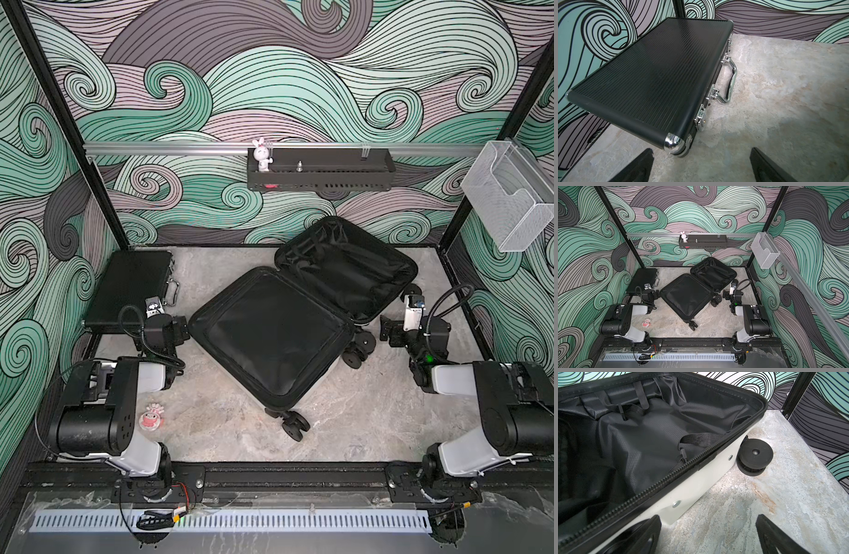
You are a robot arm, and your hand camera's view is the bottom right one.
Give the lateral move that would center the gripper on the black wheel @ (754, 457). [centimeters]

9.0cm right, more or less.

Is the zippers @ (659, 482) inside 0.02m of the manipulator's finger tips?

nope

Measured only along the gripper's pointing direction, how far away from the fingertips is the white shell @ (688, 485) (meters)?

Estimated 0.039m.

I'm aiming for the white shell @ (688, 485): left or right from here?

Pretty sure it's left.

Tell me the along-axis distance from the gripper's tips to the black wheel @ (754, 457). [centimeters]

About 11.3cm along the axis.

